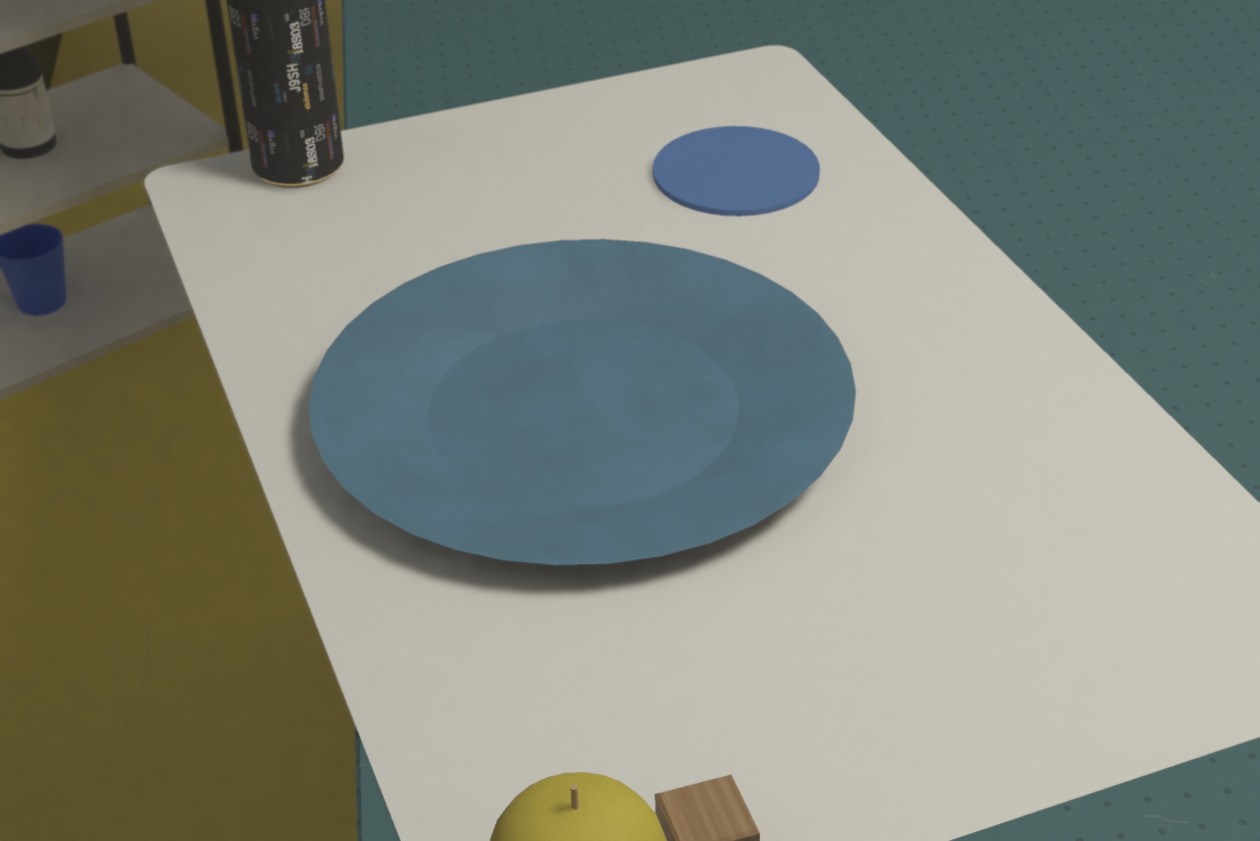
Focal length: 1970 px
How far off is the plate @ (582,402) from whoever took this picture in inches? Return JSON.
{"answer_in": 37.4}
How far off is the coaster @ (736,170) from whoever took this picture in inches? Return JSON.
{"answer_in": 44.2}
How far off is the spot at pixel (531,360) from whoever took this picture in inches? Return JSON.
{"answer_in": 38.5}
How far off is the spot at pixel (744,194) from whoever took this picture in inches? Return JSON.
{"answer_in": 43.3}
How far off is the spot at pixel (1054,72) from whoever took this picture in inches? Return JSON.
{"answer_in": 48.0}
How far off is the spot at pixel (534,394) from whoever took this picture in inches? Return JSON.
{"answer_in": 37.6}
At what distance from the camera does the spot at pixel (1199,161) appear in inches? Return JSON.
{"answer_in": 44.4}
